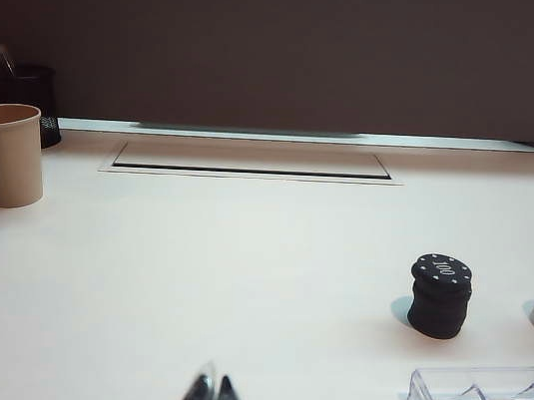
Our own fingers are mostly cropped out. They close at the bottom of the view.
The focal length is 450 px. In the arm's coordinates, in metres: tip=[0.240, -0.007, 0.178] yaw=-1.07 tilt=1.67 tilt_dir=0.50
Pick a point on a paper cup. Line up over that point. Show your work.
Paper cup: pixel (2, 132)
Spot straight below the gripper: below the picture
Offset right in the picture ≈ -0.236 m
Offset up in the picture ≈ 0.355 m
Picture right, in the arm's axes = (cos(yaw), sin(yaw)) = (cos(-1.07), sin(-1.07)) = (0.480, -0.877)
Picture up, in the arm's axes = (-sin(yaw), cos(yaw)) = (0.877, 0.480)
Move = offset right × picture right + offset up × picture up = -0.236 × (0.480, -0.877) + 0.355 × (0.877, 0.480) = (0.198, 0.377) m
Target = tip + move = (0.240, -0.007) + (0.198, 0.377) = (0.438, 0.370) m
Length of the move = √(0.198² + 0.377²) = 0.426 m
Lined up to begin with (within 0.02 m)? 0.426 ≥ 0.02, so no
